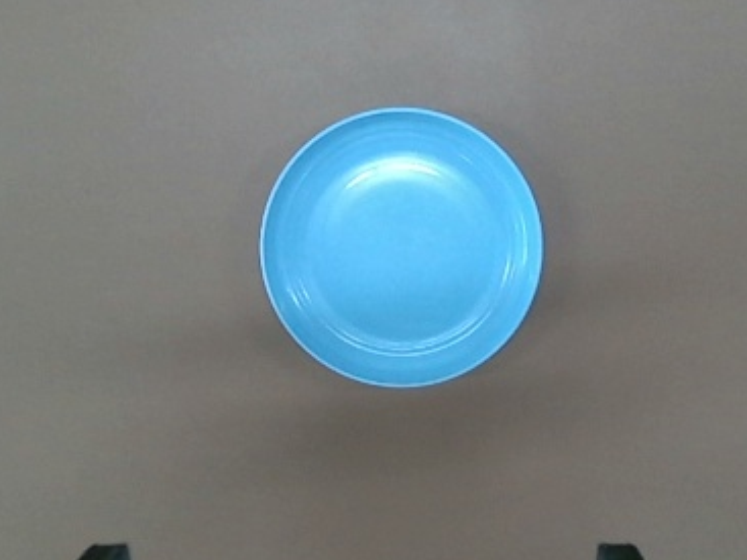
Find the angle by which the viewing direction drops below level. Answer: ~80°
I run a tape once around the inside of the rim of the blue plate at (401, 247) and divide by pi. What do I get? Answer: ~184 mm
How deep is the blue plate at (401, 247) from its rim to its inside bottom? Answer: ~19 mm
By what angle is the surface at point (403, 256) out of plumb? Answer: ~88°
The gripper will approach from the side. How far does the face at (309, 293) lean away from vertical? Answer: ~68°
